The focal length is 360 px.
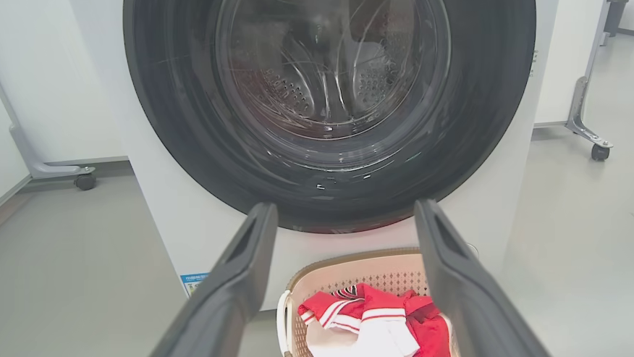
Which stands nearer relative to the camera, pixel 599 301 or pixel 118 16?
pixel 118 16

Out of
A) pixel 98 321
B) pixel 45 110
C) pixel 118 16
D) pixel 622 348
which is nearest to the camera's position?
pixel 118 16

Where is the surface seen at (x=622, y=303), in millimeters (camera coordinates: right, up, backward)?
(461, -192, -513)

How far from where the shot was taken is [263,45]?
1.226 feet

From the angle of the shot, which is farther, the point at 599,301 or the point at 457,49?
the point at 599,301

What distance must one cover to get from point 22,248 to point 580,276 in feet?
3.624

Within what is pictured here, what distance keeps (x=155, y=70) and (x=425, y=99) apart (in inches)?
11.06

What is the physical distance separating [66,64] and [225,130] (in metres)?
0.714

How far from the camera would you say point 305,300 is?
0.505 meters

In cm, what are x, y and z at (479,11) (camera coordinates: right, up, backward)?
(16.1, 16.5, -32.7)

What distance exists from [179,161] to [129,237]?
20.27 inches

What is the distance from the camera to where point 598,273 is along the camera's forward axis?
563 millimetres

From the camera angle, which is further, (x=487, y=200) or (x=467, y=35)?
(x=487, y=200)

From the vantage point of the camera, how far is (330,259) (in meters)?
0.525

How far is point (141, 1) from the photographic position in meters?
0.296

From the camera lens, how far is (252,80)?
391 millimetres

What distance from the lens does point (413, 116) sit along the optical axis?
40.4 cm

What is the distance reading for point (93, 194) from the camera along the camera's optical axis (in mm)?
953

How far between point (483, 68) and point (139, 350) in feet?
2.065

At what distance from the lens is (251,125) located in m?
0.407

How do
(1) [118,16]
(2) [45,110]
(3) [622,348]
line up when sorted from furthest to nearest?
(2) [45,110], (3) [622,348], (1) [118,16]

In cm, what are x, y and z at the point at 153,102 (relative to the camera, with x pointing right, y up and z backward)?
(-15.4, 7.2, -33.8)

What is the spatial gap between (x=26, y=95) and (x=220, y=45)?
82.5cm
